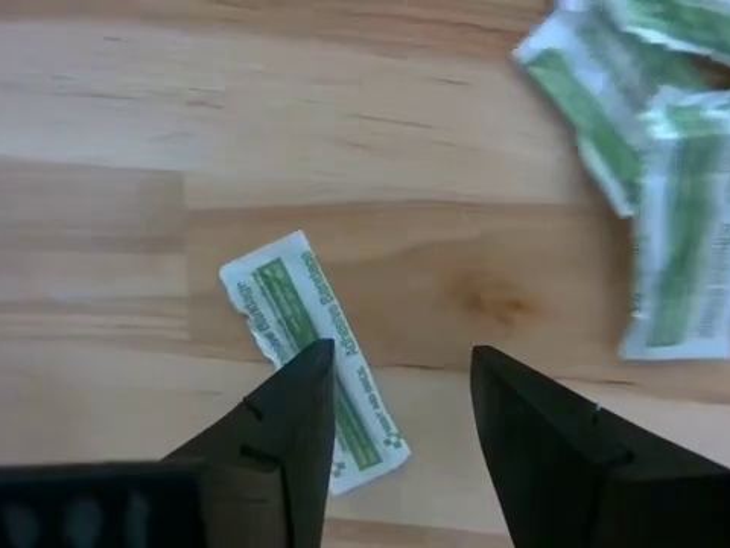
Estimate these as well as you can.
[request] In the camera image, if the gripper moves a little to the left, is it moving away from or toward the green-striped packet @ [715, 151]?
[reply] away from
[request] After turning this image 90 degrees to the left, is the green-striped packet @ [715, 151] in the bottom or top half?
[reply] top
